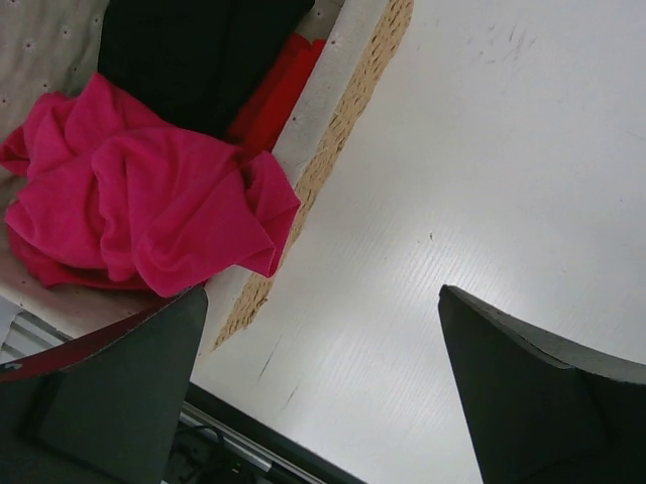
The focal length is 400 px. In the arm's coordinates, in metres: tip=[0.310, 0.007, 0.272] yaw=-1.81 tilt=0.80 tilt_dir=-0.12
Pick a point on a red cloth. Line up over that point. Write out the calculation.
Red cloth: pixel (133, 202)
Spot straight below the gripper: (355, 241)
Error right in the image ≈ -0.137 m
Error up in the image ≈ 0.037 m
Image right, in the arm's axes = (cos(yaw), sin(yaw)) = (cos(-1.81), sin(-1.81)) = (-0.237, -0.972)
Image up, in the arm's axes = (-sin(yaw), cos(yaw)) = (0.972, -0.237)
Move = error right × image right + error up × image up = -0.137 × (-0.237, -0.972) + 0.037 × (0.972, -0.237) = (0.068, 0.124) m
New position = tip + move = (0.310, 0.007) + (0.068, 0.124) = (0.378, 0.131) m
Distance to move = √(0.068² + 0.124²) = 0.141 m
Lined up before the move (within 0.02 m)? 0.141 ≥ 0.02, so no
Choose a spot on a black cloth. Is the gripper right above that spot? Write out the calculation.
Black cloth: pixel (192, 57)
Spot straight below the gripper: (355, 241)
Error right in the image ≈ -0.130 m
Error up in the image ≈ 0.156 m
Image right, in the arm's axes = (cos(yaw), sin(yaw)) = (cos(-1.81), sin(-1.81)) = (-0.237, -0.972)
Image up, in the arm's axes = (-sin(yaw), cos(yaw)) = (0.972, -0.237)
Move = error right × image right + error up × image up = -0.130 × (-0.237, -0.972) + 0.156 × (0.972, -0.237) = (0.182, 0.089) m
New position = tip + move = (0.310, 0.007) + (0.182, 0.089) = (0.492, 0.096) m
Distance to move = √(0.182² + 0.089²) = 0.203 m
Lined up (within 0.02 m)? 0.203 ≥ 0.02, so no
